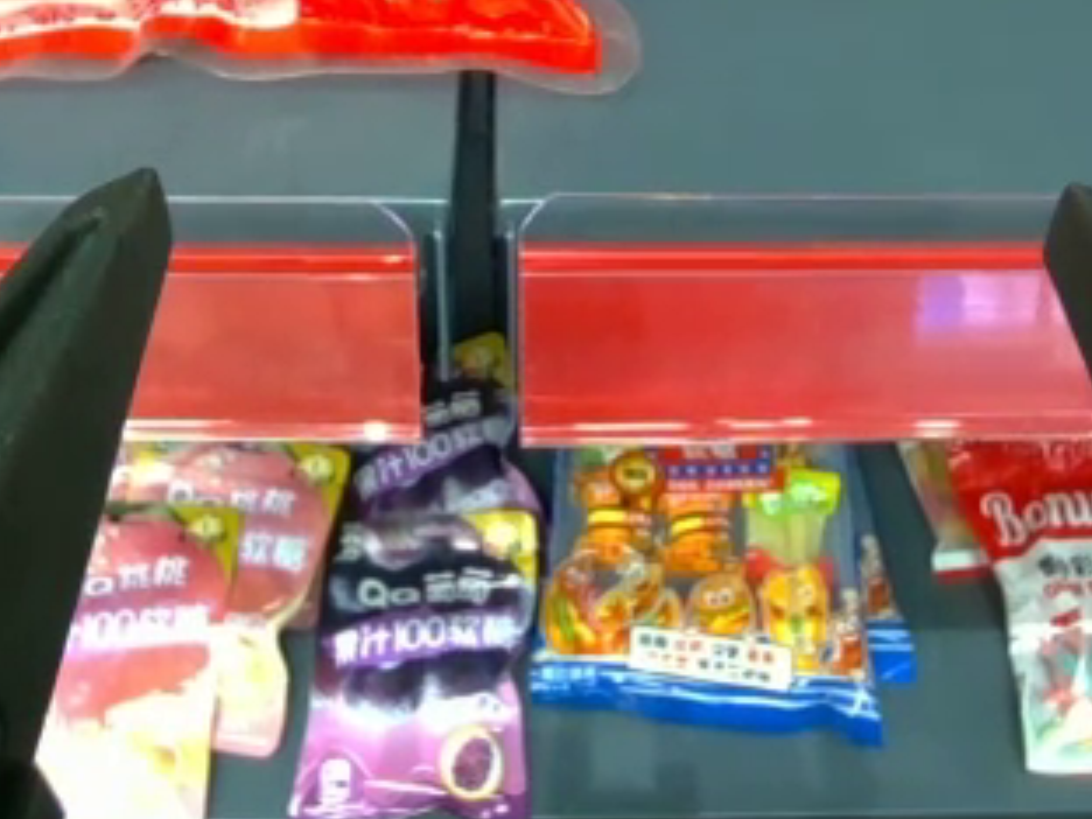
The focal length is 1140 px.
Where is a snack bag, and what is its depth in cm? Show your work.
Pixel: (708, 593)
Endpoints: (551, 559), (864, 598)
Apparent span = √((864 - 551)² + (598 - 559)²) = 315 px
Physical span ≈ 15.7 cm
Distance = focal length × physical span / apparent span = 1140 × 15.7 / 315 = 56.8 cm
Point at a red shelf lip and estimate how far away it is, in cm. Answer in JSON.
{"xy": [698, 341], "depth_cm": 21.9}
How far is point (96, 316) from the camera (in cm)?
10.4
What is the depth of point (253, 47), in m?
0.249
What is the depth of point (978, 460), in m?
0.609
